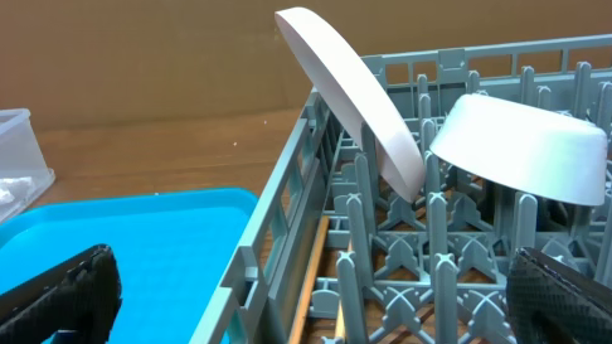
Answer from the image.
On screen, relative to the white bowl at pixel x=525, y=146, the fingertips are lower.
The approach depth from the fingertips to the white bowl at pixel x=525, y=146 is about 148 mm.
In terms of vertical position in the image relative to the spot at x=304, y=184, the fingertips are further down.
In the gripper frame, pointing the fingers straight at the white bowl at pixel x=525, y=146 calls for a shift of 130 mm to the right and 48 mm down.
